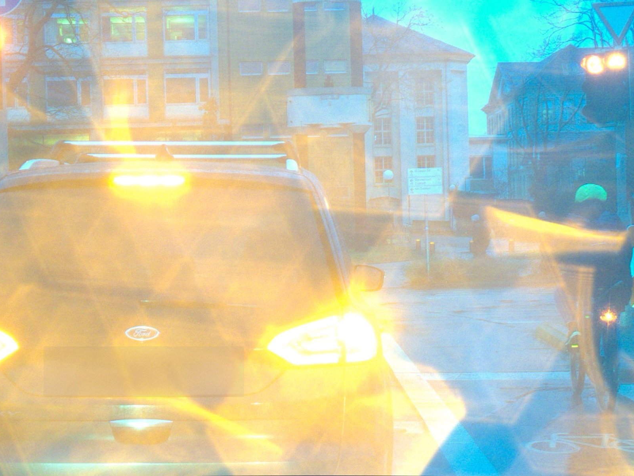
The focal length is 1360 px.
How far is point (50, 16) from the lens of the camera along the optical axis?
1265cm

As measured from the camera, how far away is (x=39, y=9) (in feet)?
41.5

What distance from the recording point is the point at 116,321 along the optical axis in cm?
471

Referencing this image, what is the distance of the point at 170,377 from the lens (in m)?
4.74

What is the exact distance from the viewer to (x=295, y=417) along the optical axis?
15.5ft

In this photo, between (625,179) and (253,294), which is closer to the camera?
(253,294)

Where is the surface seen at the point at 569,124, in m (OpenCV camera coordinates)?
(2.34, -1.05, 12.58)

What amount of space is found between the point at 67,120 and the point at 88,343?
8369mm

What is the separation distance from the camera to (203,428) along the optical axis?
4723mm

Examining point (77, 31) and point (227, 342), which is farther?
point (77, 31)

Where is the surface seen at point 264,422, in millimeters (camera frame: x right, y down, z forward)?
(-180, 630, 4681)

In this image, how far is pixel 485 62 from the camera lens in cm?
1573

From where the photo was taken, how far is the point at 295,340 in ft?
15.5

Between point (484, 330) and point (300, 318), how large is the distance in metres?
8.16

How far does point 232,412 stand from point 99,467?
19.4 inches

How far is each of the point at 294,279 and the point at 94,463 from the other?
3.07ft

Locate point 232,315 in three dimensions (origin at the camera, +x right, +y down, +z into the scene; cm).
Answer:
(-30, 27, 477)

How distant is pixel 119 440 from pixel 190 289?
1.87 feet

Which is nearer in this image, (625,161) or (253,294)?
(253,294)

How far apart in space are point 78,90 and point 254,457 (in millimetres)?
8563

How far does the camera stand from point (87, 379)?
15.5 feet
